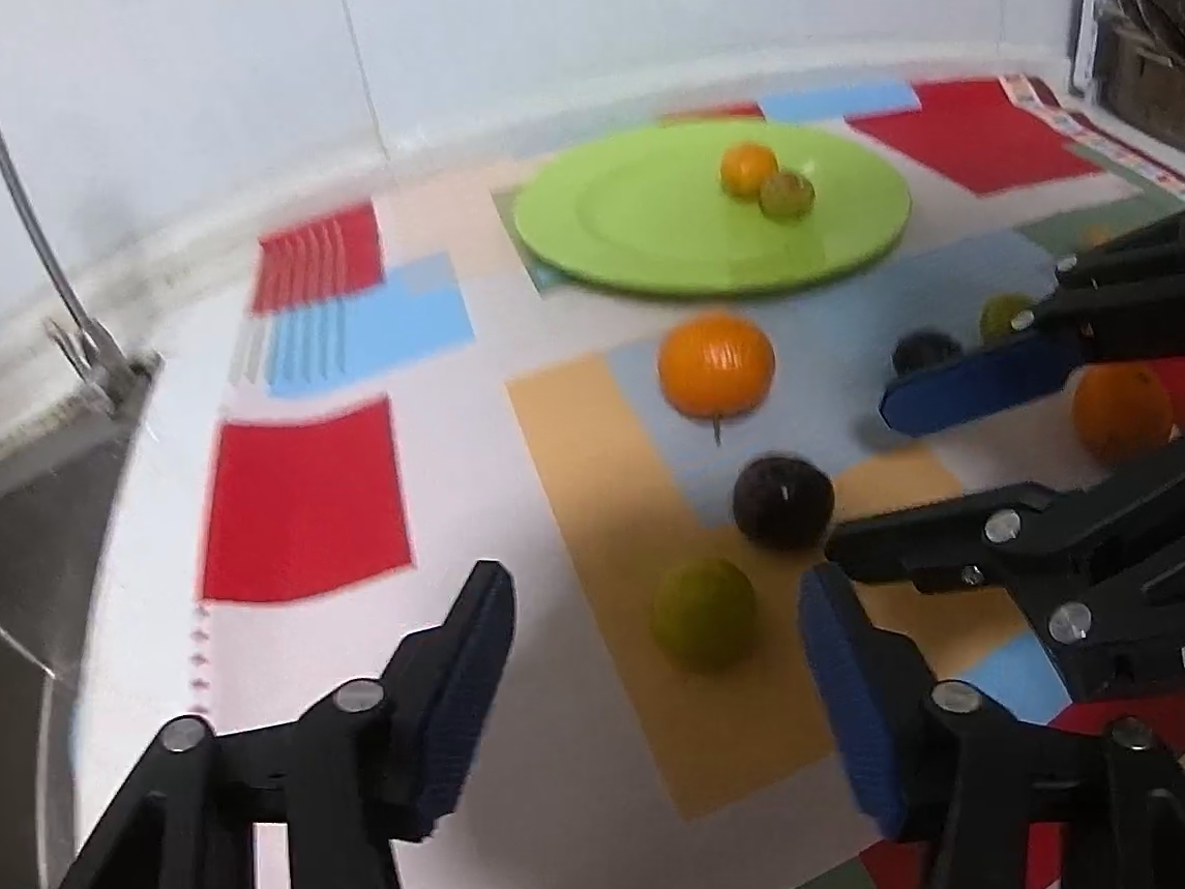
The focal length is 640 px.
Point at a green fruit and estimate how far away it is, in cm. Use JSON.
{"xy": [706, 623], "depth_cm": 15.2}
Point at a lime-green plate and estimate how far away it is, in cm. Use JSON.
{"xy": [625, 212], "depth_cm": 34.6}
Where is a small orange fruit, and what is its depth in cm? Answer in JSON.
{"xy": [1120, 404], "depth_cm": 17.8}
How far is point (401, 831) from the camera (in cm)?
6.2
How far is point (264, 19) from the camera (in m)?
0.288
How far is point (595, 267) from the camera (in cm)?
28.2
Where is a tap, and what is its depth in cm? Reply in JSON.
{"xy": [114, 366], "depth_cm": 29.0}
